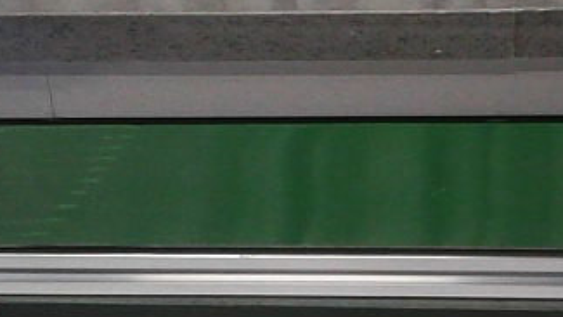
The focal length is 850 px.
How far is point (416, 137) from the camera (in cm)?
47.1
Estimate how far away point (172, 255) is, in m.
0.36
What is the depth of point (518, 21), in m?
0.64
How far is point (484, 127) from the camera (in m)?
0.48
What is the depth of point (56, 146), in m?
0.47
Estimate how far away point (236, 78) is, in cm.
68.9
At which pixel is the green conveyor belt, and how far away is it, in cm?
(560, 186), 40.5 cm
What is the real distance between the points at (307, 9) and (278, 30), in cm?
2.8
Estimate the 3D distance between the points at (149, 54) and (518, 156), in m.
0.35
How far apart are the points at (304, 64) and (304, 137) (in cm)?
22.1
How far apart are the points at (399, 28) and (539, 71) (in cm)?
11.8
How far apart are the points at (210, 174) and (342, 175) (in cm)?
6.6
